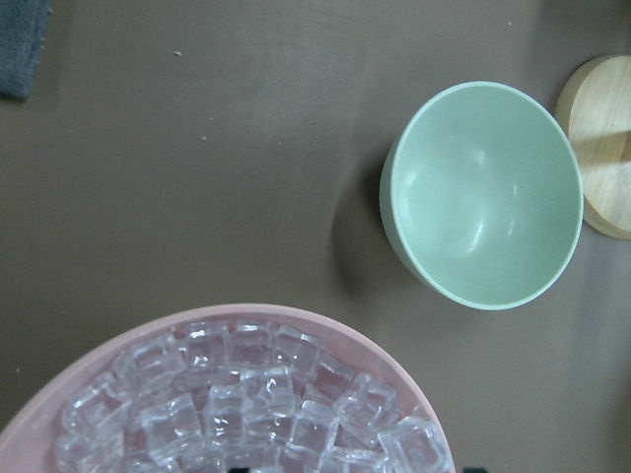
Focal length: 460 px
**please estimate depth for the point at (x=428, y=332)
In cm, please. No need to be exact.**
It's about 32 cm away.

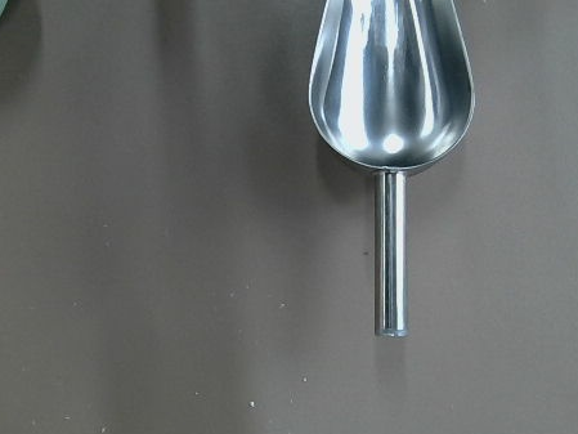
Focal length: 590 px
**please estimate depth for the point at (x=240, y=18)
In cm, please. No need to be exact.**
It's about 40 cm away.

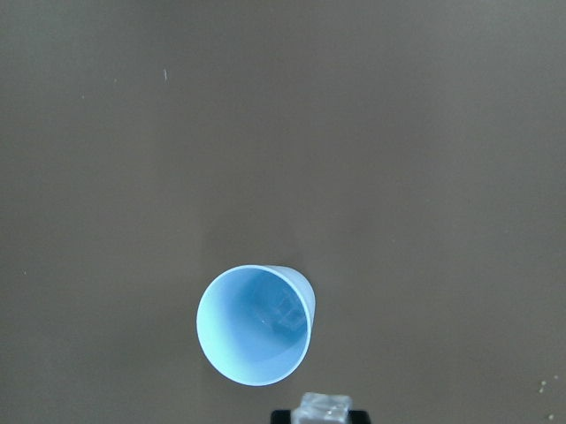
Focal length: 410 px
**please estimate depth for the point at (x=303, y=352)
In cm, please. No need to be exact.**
It's about 25 cm away.

